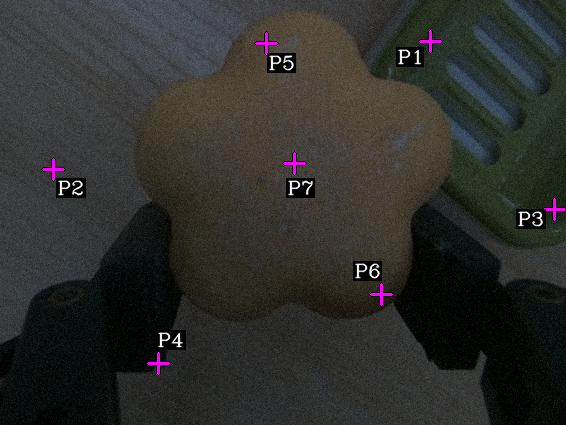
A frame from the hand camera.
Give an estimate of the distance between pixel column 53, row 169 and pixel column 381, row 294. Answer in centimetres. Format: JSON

{"value_cm": 12.4}

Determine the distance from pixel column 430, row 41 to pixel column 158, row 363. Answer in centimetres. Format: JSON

{"value_cm": 14.5}

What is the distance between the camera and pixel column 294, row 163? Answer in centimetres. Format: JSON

{"value_cm": 7.1}

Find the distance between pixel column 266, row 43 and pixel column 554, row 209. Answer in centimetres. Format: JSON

{"value_cm": 13.0}

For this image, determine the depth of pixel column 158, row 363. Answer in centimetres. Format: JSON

{"value_cm": 7.3}

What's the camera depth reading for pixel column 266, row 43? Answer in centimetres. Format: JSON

{"value_cm": 6.9}

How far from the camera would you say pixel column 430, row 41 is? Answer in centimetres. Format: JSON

{"value_cm": 14.9}

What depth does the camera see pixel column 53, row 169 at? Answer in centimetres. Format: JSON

{"value_cm": 13.7}

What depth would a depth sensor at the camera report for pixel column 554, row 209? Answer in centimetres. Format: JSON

{"value_cm": 14.5}

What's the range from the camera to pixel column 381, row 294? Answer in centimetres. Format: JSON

{"value_cm": 7.8}

